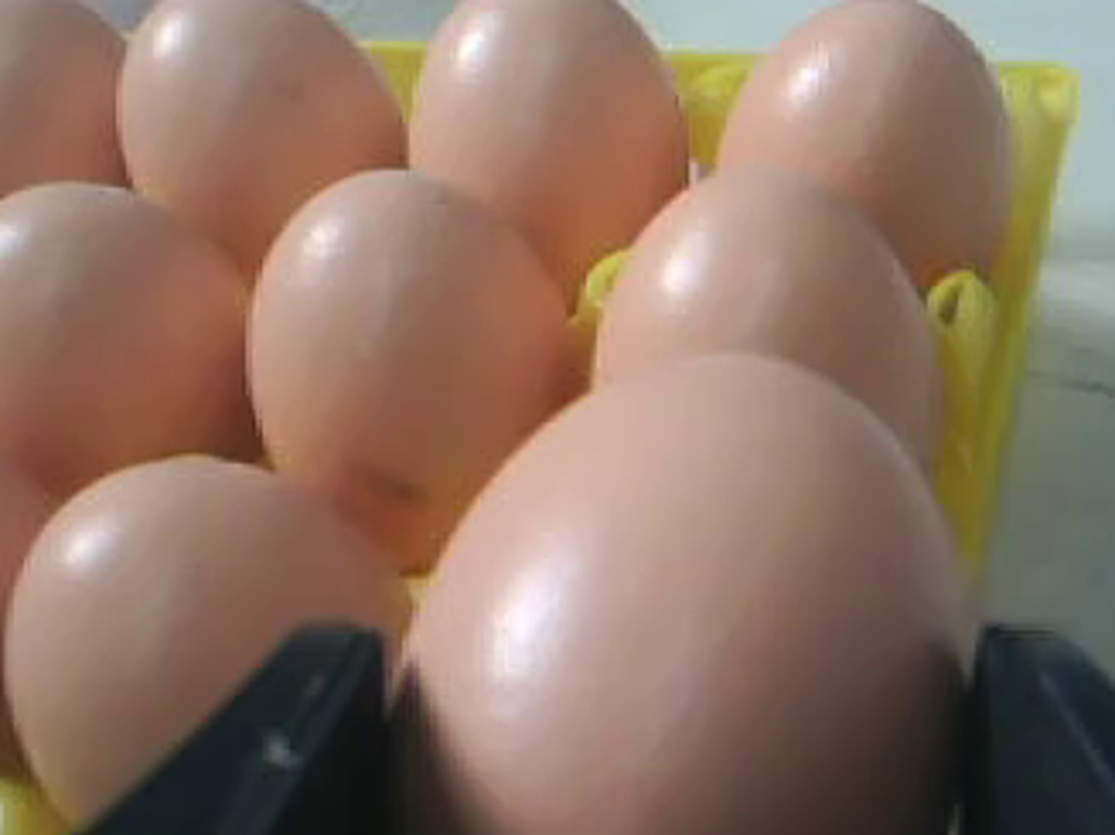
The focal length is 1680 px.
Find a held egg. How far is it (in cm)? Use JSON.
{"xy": [666, 577], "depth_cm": 11.0}
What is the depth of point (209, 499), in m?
0.18
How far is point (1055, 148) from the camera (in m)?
0.25
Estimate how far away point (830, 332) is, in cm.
18.4
